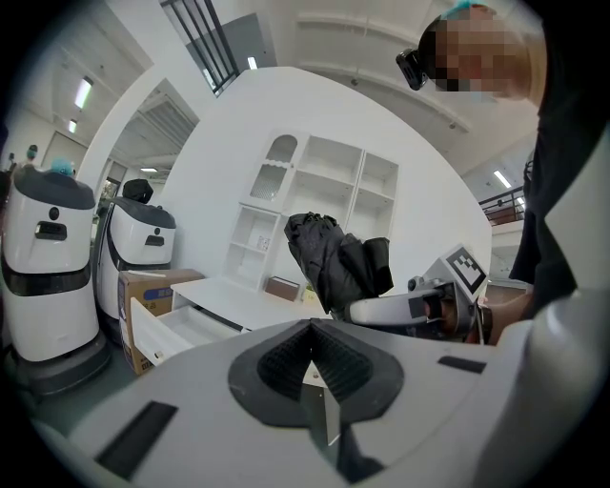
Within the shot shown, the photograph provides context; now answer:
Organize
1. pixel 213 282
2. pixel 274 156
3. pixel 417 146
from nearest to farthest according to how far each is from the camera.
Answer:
pixel 213 282 → pixel 274 156 → pixel 417 146

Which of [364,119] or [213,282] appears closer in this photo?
[213,282]

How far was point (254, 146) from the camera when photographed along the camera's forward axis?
3.881 ft

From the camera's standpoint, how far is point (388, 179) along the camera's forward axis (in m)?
1.028

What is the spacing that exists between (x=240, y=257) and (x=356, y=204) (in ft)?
3.289

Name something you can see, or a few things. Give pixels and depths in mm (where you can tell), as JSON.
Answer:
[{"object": "drawer", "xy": [176, 323]}, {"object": "umbrella", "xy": [335, 260], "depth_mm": 166}]

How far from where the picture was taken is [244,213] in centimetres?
92.8

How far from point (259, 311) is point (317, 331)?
0.608 metres

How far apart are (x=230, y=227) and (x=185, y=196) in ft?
2.299

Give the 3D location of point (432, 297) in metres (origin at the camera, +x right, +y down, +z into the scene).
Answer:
(0.132, 0.057, 0.119)

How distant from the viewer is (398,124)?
1.214m

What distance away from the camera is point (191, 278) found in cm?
86.2

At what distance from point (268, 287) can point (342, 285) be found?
2.688 ft

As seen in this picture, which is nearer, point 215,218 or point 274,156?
point 274,156

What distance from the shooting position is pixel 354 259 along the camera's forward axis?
15.6 centimetres

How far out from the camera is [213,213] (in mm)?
1140

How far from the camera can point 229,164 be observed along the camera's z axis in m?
1.178

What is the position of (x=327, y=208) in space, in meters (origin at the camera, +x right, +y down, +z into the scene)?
(0.155, -0.281, 1.098)
